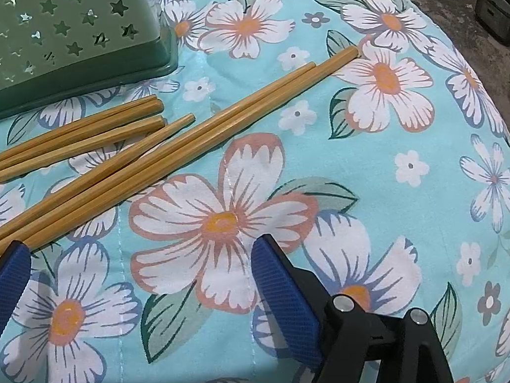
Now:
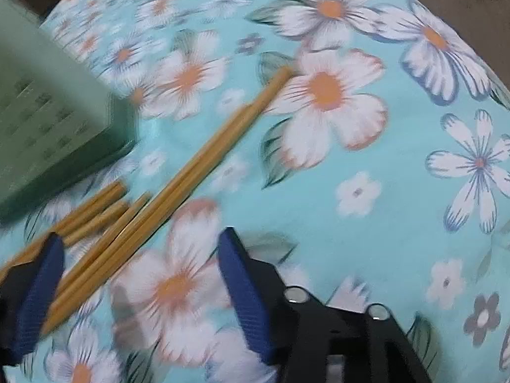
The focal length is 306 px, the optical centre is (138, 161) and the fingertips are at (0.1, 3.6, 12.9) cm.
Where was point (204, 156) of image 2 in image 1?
[268, 95]
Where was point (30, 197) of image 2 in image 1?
[22, 99]
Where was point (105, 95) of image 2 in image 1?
[156, 11]
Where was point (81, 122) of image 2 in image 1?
[129, 25]
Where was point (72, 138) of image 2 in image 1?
[111, 39]
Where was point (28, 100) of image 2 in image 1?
out of view
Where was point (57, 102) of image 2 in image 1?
out of view
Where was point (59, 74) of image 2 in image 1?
out of view
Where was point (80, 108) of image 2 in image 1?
[139, 7]
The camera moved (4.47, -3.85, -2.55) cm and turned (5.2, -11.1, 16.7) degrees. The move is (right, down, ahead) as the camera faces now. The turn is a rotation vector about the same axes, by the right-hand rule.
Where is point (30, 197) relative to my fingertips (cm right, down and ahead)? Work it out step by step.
Same point in image 1: (22, 99)
Lens distortion: small
With the camera's turn undone = (22, 99) rotated by (-5.2, 11.1, -16.7) degrees = (78, 155)
Disparity in x = 78 − 30 = 48 px
Pixels from centre = 78 − 138 = -60 px
Depth = (focal length × move right − pixels from centre × move ahead) / disparity = (306 × 4.47 − (-60) × (-2.55)) / 48 = (1367.82 − 153) / 48 = 1214.82 / 48 = 25.3 cm
Right of the camera ≈ -9.4 cm
Down from the camera ≈ 3.1 cm
Offset = (right, down, depth) − fingertips = (-9.4, 3.1, 25.3) − (0.1, 3.6, 12.9) = (-9.5, -0.5, 12.4) cm
Would the fingertips close on that exact spot? no
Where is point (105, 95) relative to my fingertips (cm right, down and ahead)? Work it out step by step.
Same point in image 1: (156, 11)
Lens distortion: large, but it mostly cancels out here
With the camera's turn undone = (156, 11) rotated by (-5.2, 11.1, -16.7) degrees = (175, 34)
Disparity in x = 175 − 105 = 70 px
Pixels from centre = 175 − 138 = 37 px
Depth = (focal length × move right − pixels from centre × move ahead) / disparity = (306 × 4.47 − 37 × (-2.55)) / 70 = (1367.82 − (-94.35)) / 70 = 1462.17 / 70 = 20.9 cm
Right of the camera = (x − centre x) × depth / focal length = (105 − 138) × 20.9 / 306 = -2.3 cm
Down from the camera = (y − centre y) × depth / focal length = (95 − 161) × 20.9 / 306 = -4.5 cm
Offset = (right, down, depth) − fingertips = (-2.3, -4.5, 20.9) − (0.1, 3.6, 12.9) = (-2.4, -8.1, 8.0) cm
Would the fingertips close on that exact spot? no
